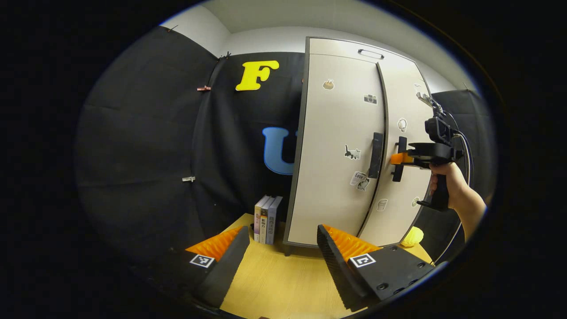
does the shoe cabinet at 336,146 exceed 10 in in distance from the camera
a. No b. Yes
b
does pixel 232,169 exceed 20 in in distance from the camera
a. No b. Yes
b
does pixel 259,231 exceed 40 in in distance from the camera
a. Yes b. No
b
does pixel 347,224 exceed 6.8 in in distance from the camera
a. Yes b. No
a
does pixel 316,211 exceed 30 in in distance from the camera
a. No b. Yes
a
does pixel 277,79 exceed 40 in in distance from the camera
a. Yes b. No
b
